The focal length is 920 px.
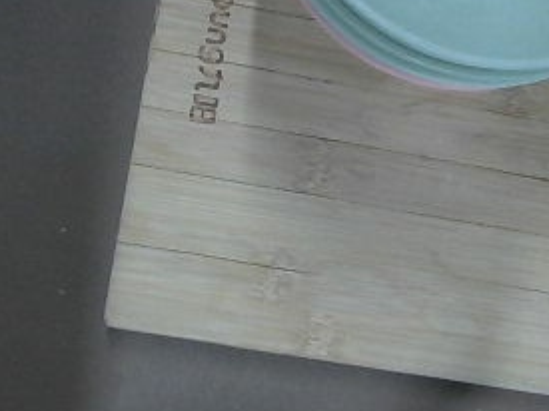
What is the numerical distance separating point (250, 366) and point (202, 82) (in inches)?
4.60

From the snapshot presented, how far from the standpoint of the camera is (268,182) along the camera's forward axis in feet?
1.175

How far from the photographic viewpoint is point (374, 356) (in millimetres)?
365

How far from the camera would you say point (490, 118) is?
35.7 cm

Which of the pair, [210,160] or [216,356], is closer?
[210,160]

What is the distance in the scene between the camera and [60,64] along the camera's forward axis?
0.369 meters

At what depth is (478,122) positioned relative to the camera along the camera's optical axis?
1.172 feet

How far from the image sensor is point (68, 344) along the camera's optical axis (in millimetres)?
379

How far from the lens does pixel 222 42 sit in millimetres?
353

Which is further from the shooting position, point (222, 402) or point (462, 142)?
point (222, 402)

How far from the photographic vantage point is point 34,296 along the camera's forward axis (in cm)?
37.7

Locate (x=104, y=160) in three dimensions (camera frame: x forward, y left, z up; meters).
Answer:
(0.372, 0.067, 0.018)

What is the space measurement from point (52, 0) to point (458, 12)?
166 mm

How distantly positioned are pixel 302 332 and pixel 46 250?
106 mm

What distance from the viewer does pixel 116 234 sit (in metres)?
0.375

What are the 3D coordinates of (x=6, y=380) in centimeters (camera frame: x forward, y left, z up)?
(38.0, 10.6, -6.9)

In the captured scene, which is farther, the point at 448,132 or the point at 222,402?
the point at 222,402

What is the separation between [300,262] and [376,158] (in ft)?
0.165

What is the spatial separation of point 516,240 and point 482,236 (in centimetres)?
1.4

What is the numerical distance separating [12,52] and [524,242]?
21.5 cm

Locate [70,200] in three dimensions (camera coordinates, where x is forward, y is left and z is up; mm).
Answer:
(374, 80, 2)
